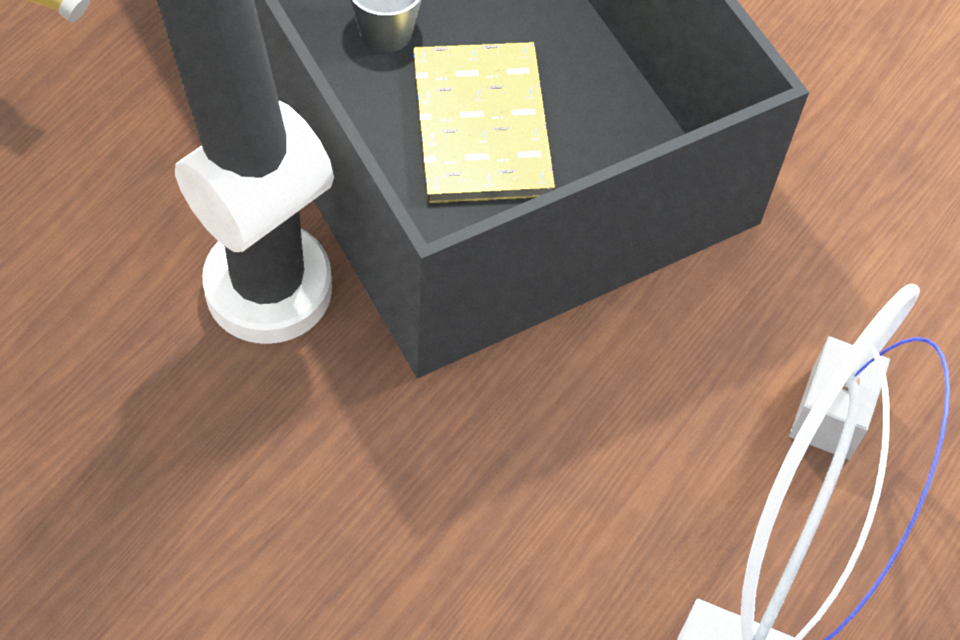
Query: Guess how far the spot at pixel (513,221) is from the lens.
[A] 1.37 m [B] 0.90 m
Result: [A]
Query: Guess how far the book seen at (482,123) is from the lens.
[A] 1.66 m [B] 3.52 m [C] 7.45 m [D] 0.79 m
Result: [A]
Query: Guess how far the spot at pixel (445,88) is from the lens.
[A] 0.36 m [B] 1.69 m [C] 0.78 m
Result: [B]
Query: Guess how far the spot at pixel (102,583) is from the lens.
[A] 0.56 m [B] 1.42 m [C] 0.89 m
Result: [B]
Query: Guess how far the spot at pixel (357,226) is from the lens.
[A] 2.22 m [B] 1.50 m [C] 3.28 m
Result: [B]
